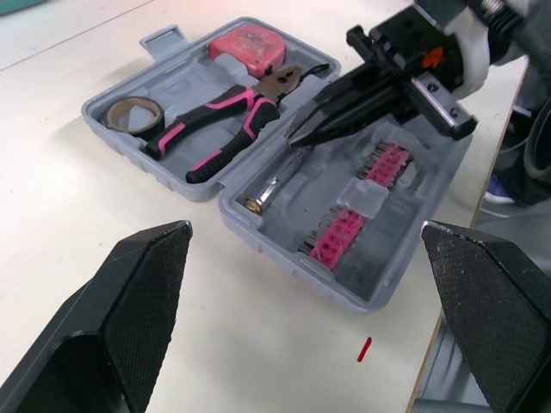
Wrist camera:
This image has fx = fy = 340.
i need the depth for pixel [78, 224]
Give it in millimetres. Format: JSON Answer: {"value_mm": 210}
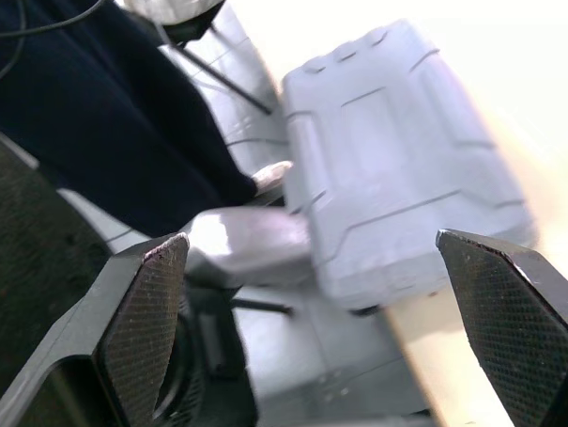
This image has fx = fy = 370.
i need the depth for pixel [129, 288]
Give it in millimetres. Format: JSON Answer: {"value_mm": 69}
